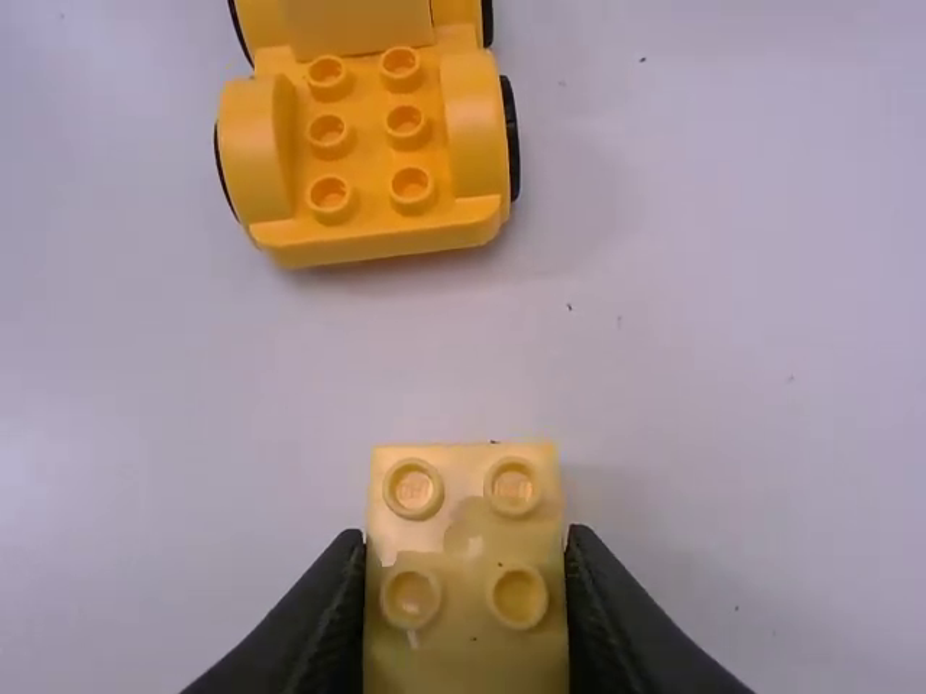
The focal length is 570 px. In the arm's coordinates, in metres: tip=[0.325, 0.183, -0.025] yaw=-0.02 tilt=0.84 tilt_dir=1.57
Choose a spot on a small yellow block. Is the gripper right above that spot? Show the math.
Small yellow block: at (463, 506)
Where the gripper would land: (468, 561)
Gap right in the picture ~ -0.001 m
Gap up in the picture ~ 0.008 m
Picture right, in the arm's axes = (cos(yaw), sin(yaw)) = (cos(-0.02), sin(-0.02)) = (1.000, -0.020)
Picture up, in the arm's axes = (-sin(yaw), cos(yaw)) = (0.020, 1.000)
Move = gap right * picture right + gap up * picture up = -0.001 * (1.000, -0.020) + 0.008 * (0.020, 1.000) = (-0.001, 0.008) m
Goal = tip + move = (0.325, 0.183) + (-0.001, 0.008) = (0.324, 0.191) m
Distance to move = sqrt((-0.001)**2 + 0.008**2) = 0.008 m
Lined up (within 0.02 m)? 0.008 < 0.02, so yes
